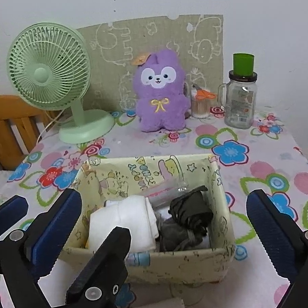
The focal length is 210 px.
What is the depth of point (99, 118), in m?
0.589
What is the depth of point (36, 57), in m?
0.365
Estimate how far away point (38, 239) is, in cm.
6.4
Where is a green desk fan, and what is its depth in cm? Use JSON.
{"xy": [53, 80], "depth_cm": 39.4}
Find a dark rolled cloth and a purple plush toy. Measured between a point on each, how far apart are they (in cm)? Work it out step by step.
Dark rolled cloth: at (192, 213), depth: about 22.2 cm
Purple plush toy: at (160, 93), depth: about 50.9 cm
Offset across the image: about 19.0 cm
Depth offset = 50.9 - 22.2 = 28.7 cm
Total distance = sqrt(offset across the image^2 + depth offset^2) = sqrt(19.0^2 + 28.7^2) = 34.4 cm
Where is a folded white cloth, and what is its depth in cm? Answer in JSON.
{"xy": [128, 223], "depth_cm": 22.0}
